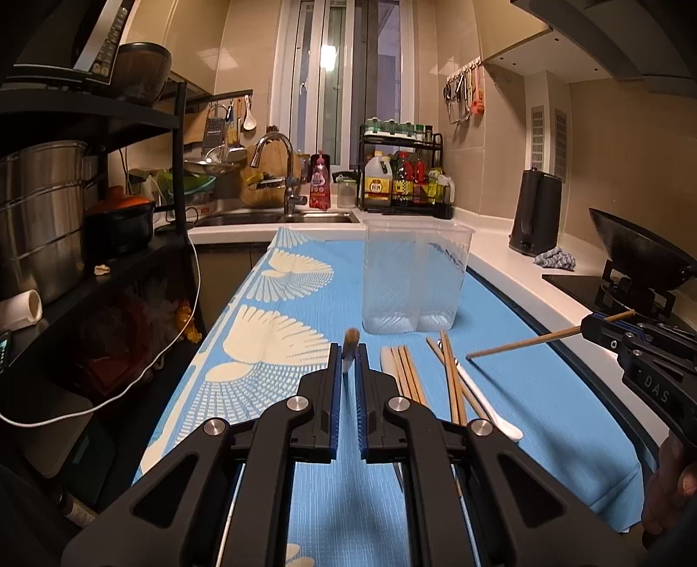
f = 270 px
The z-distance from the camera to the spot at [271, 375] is 11.1 in.
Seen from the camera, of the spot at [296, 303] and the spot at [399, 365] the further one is the spot at [296, 303].
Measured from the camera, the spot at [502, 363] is 12.0 in away.
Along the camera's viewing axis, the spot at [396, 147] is 46.9 in out.
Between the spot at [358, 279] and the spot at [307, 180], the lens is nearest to the spot at [358, 279].
